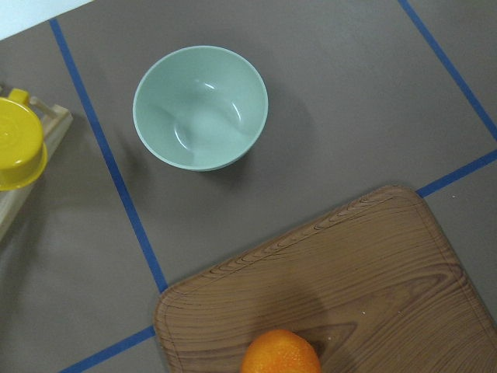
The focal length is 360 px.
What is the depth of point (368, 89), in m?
0.42
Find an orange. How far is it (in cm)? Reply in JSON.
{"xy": [278, 351], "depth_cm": 30.3}
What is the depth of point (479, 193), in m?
0.38
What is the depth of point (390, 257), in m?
0.37
